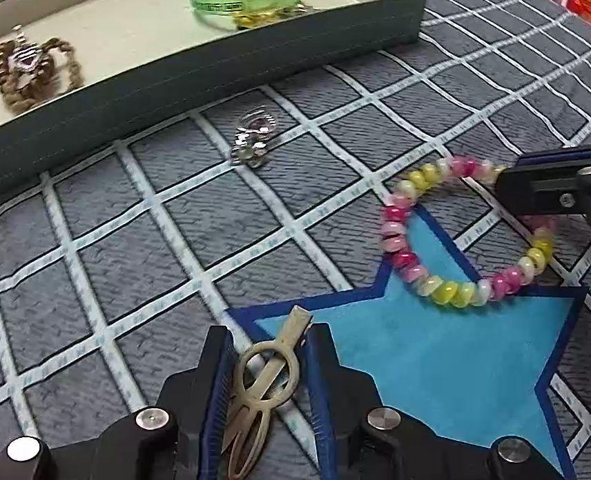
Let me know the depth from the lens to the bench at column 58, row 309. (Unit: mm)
roughly 137 mm
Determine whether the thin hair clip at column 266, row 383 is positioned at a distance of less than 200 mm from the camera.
yes
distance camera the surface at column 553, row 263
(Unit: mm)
roughly 153 mm
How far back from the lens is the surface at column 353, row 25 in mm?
roughly 208 mm
